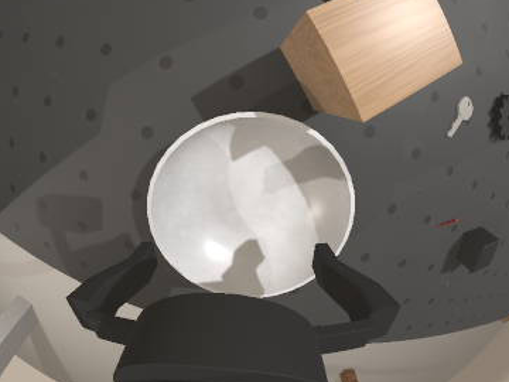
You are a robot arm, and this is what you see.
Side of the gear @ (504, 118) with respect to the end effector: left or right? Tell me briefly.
Right, that's it.
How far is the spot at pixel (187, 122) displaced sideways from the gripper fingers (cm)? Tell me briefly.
Approximately 3.5 centimeters left.
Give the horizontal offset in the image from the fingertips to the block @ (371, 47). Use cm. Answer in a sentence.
I'd say 6.1 centimeters right.
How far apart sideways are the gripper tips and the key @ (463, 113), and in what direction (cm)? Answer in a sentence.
It comes to 21.2 centimeters right.
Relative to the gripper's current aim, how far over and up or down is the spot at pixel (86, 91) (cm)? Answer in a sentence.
Translate 12.2 centimeters left and 10.4 centimeters up.
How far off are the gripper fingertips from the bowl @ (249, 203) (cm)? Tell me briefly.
5.5 centimeters away.
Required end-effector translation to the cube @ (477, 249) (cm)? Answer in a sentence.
The cube @ (477, 249) is 26.7 centimeters right, 5.0 centimeters down and 2.9 centimeters forward.
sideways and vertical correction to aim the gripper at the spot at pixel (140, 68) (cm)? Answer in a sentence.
Correction is 7.1 centimeters left and 11.6 centimeters up.
